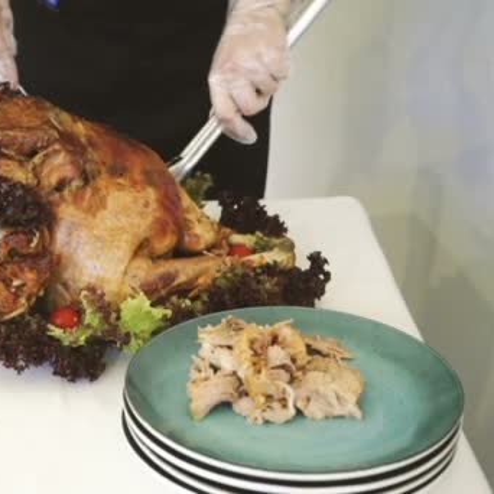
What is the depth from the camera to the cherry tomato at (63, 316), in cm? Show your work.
Edge pixels: (50, 317), (81, 317)
Physical size parallel to the image plane ~ 2.9 cm
Size in pixels = 81 - 50 = 31 px
Focal length ~ 1100 px
Distance from the camera = focal length * physical size / size in pixels = 1100 * 2.9 / 31 = 102.9 cm
